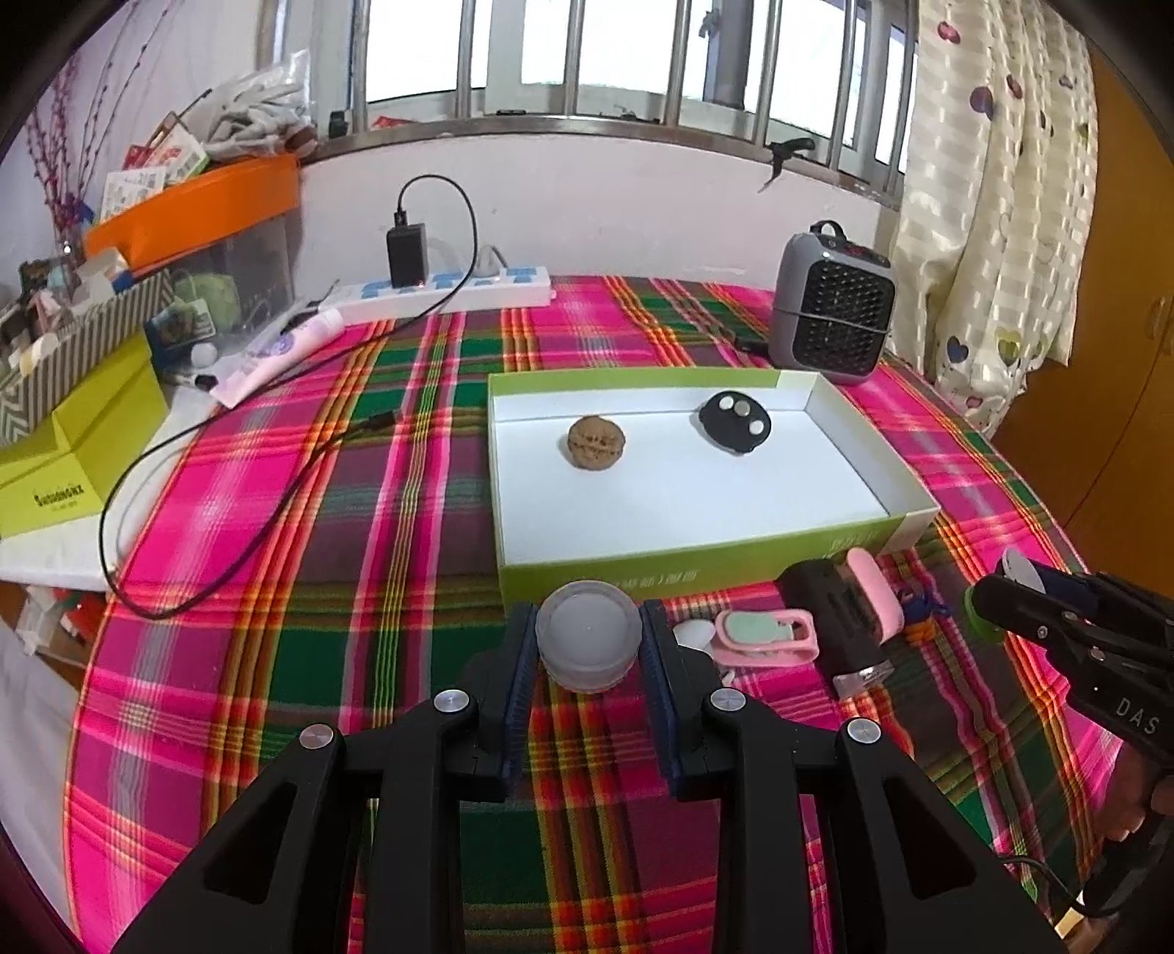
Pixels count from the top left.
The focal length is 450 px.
Q: Range to the walnut at pixel (593, 442)?
A: 0.238 metres
Q: How broad is the walnut at pixel (593, 442)?
A: 0.030 metres
Q: Figure out whether the box at pixel (679, 518) or the white power strip at pixel (519, 286) is nearer the camera.
A: the box
Q: How far is the white power strip at pixel (519, 286) from the walnut at pixel (593, 442)?
A: 0.271 metres
